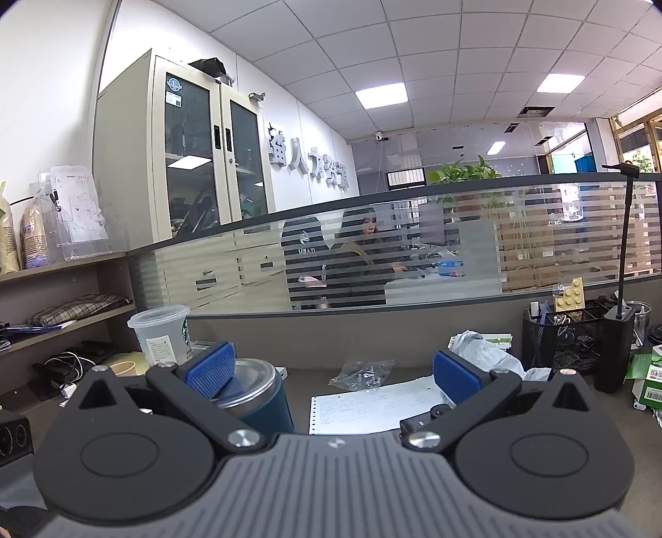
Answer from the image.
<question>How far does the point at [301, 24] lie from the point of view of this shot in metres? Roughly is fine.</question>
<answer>The depth is 1.7 meters.</answer>
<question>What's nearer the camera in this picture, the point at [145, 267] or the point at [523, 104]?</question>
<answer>Pretty sure it's the point at [145, 267].</answer>
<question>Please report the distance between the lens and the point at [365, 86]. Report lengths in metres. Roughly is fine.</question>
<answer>Depth: 2.9 meters.</answer>
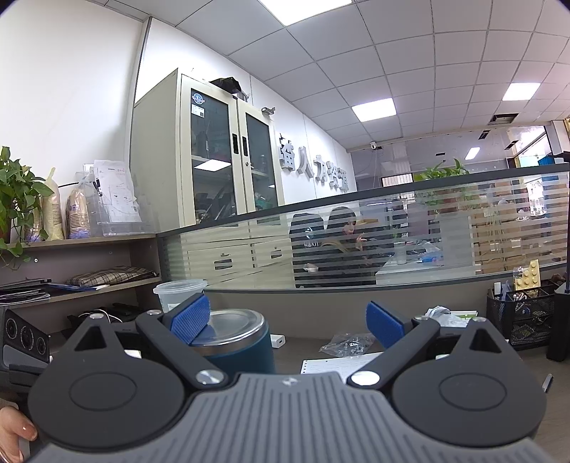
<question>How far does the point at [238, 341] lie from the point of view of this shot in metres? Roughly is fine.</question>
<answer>The depth is 0.1 meters.</answer>
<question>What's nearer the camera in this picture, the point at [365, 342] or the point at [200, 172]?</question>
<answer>Pretty sure it's the point at [365, 342].</answer>
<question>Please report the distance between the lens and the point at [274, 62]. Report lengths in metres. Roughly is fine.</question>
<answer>Depth: 2.1 meters.</answer>
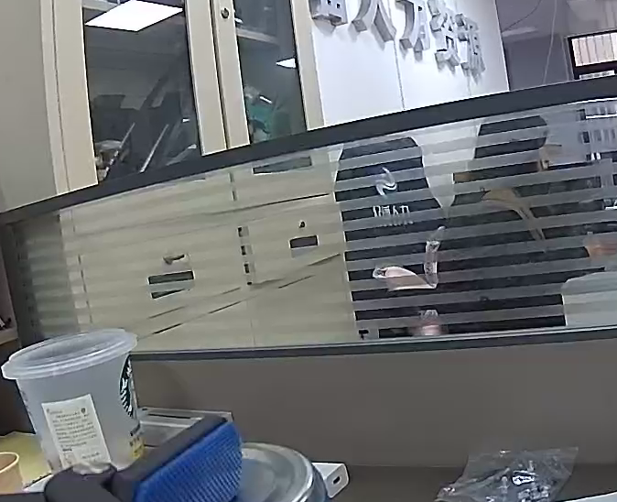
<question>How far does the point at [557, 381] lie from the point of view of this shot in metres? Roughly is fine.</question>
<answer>The depth is 0.6 meters.</answer>
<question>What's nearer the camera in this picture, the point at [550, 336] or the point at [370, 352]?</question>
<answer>Pretty sure it's the point at [550, 336].</answer>
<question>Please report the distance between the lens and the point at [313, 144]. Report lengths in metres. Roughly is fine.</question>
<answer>Depth: 0.7 meters.</answer>
